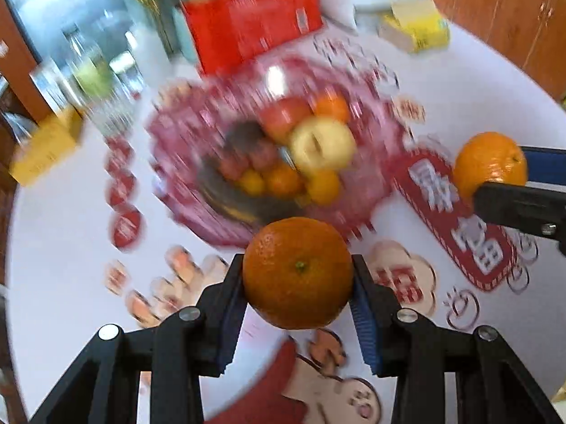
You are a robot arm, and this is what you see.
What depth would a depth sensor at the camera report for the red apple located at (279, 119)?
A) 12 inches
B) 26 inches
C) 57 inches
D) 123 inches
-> A
